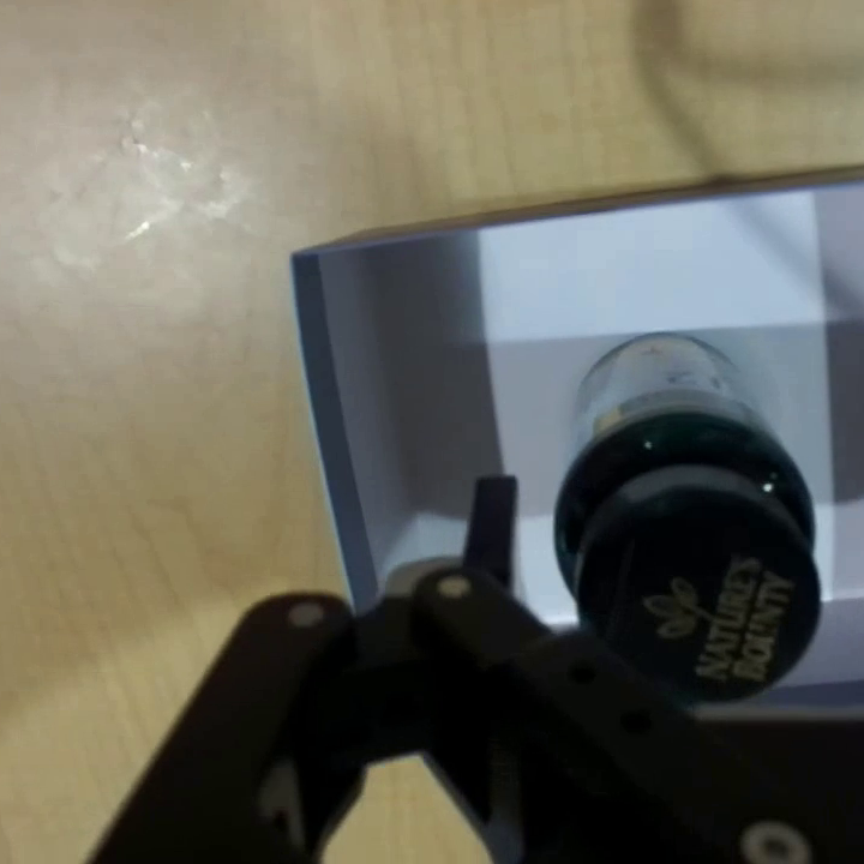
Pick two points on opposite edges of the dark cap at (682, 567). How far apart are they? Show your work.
Actual span ≈ 4.0 cm
Endpoints: (596, 512), (807, 647)
Span in pixels = √((807 - 596)² + (647 - 512)²) = 250 px
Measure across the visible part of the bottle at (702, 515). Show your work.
Actual span ≈ 4.5 cm
Endpoints: (555, 528), (812, 507)
Span in pixels = √((812 - 555)² + (528 - 507)²) = 258 px
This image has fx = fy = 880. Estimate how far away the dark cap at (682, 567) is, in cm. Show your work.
Distance from the camera = focal length × actual span / span in pixels = 880 × 4.0 / 250 = 14.1 cm
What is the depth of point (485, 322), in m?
0.237
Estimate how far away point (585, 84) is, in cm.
22.0
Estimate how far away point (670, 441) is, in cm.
15.7
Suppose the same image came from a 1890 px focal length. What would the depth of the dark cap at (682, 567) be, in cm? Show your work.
Distance from the camera = focal length × actual span / span in pixels = 1890 × 4.0 / 250 = 30.2 cm
